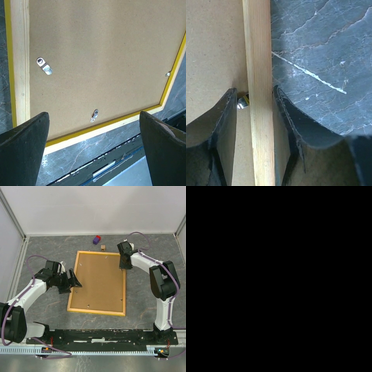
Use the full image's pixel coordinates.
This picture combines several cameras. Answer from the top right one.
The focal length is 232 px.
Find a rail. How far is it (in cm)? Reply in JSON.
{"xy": [256, 17], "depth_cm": 14.0}
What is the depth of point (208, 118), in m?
0.09
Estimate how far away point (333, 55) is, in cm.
15.7
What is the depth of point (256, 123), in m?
0.16
